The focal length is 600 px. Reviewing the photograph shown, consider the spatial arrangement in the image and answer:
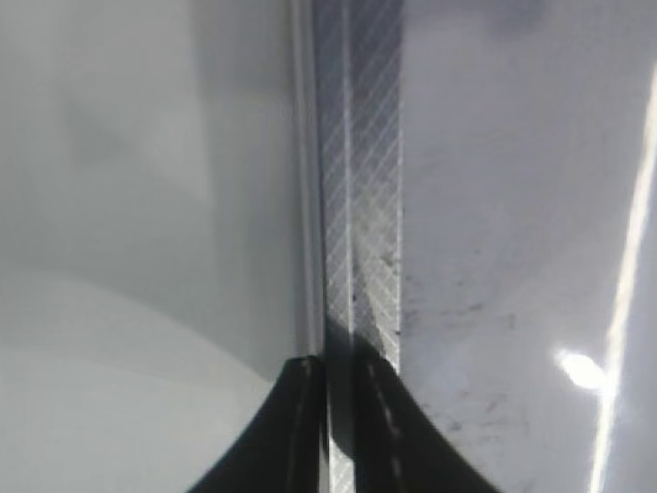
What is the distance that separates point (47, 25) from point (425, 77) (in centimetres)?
5.9

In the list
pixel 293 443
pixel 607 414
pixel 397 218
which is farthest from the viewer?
pixel 607 414

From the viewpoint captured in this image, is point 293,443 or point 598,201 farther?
point 598,201

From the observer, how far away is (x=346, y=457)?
0.121m

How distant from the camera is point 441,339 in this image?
119mm

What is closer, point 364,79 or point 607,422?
point 364,79

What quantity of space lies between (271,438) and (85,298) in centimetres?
4.4

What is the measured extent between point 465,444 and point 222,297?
63 millimetres

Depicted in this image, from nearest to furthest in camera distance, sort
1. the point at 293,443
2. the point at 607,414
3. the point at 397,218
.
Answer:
the point at 293,443 < the point at 397,218 < the point at 607,414

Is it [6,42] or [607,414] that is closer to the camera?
[6,42]

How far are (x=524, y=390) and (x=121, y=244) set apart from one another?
0.287 ft

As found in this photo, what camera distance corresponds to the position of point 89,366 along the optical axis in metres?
0.112

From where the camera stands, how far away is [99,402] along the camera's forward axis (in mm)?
115

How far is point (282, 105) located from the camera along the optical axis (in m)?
0.101

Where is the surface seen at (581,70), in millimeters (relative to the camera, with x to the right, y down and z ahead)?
(44, -31, 107)

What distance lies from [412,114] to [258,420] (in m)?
0.055

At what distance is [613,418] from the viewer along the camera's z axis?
142mm

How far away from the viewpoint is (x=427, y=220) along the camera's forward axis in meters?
0.109

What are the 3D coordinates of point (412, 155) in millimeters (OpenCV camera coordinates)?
(14, -16, 104)

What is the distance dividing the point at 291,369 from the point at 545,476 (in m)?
0.073

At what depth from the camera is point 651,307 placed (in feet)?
0.434

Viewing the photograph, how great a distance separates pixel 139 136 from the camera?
10.0 cm

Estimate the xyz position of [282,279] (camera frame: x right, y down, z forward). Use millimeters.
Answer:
(-9, 6, 115)
